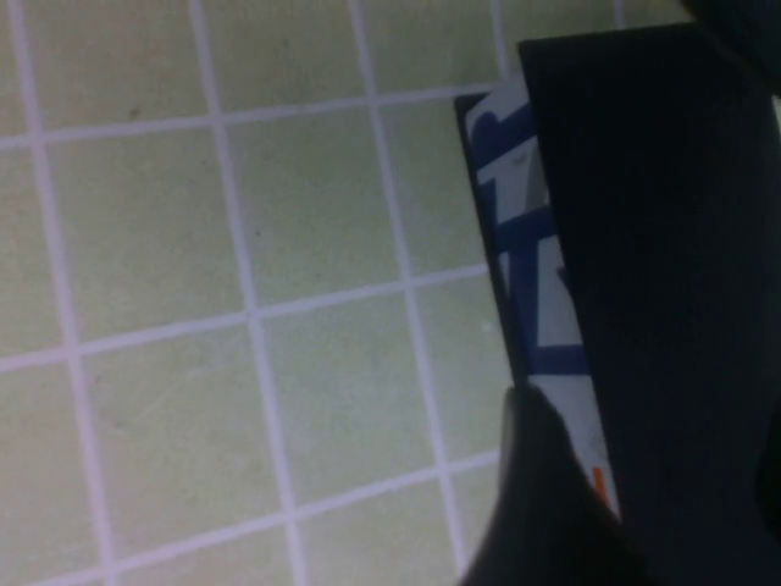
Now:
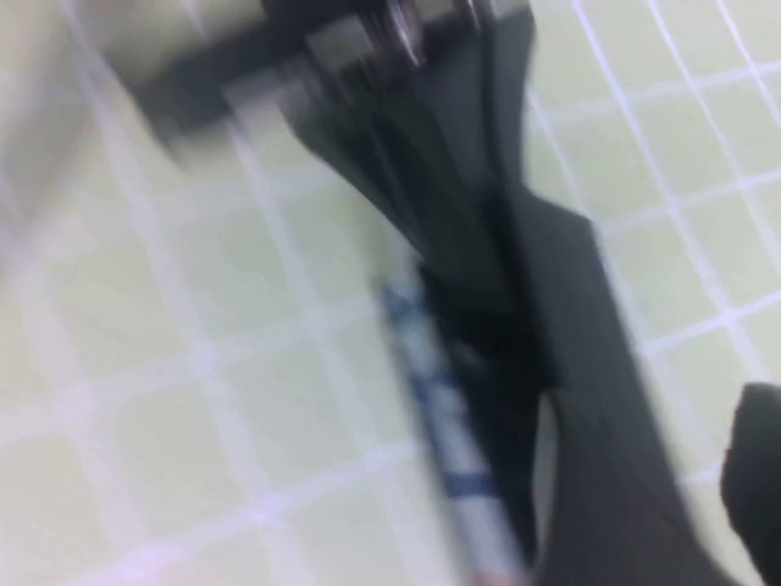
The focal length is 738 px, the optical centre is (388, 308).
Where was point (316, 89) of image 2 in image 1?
moved
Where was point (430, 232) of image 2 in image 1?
moved
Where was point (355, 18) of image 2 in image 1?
moved
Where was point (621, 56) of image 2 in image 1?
out of view
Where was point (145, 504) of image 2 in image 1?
[144, 299]
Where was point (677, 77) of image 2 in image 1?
out of view
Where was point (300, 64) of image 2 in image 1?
moved
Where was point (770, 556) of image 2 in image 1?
on the gripper
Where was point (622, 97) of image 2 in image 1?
out of view
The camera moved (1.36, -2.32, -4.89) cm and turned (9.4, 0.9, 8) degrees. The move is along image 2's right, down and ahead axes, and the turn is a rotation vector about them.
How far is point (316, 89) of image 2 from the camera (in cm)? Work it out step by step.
In image 1: it moved, so can't triangulate
Depth by eye ≈ 18.4 cm
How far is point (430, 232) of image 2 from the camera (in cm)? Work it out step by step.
In image 1: it moved, so can't triangulate
Depth by eye ≈ 20.5 cm
